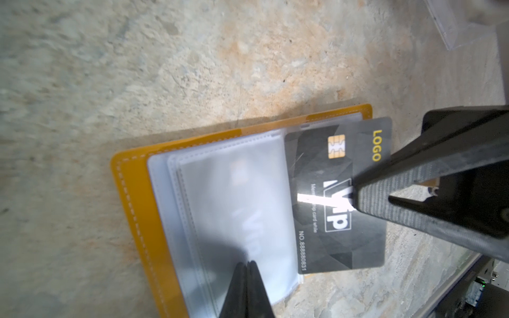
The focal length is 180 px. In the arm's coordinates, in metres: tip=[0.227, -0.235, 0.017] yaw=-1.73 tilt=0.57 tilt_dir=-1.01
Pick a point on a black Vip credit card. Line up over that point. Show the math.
Black Vip credit card: at (340, 235)
Going straight down, the gripper lands at: (244, 263)
Offset right in the picture ~ 0.056 m
Offset up in the picture ~ 0.010 m
Picture right, in the arm's axes = (cos(yaw), sin(yaw)) = (cos(-1.73), sin(-1.73)) = (-0.159, -0.987)
Picture up, in the arm's axes = (-sin(yaw), cos(yaw)) = (0.987, -0.159)
Move = offset right * picture right + offset up * picture up = 0.056 * (-0.159, -0.987) + 0.010 * (0.987, -0.159) = (0.001, -0.057) m
Target = tip + move = (0.227, -0.235) + (0.001, -0.057) = (0.228, -0.292) m
Distance to move = sqrt(0.001**2 + (-0.057)**2) = 0.057 m
Already lined up (within 0.02 m)? 0.057 >= 0.02, so no
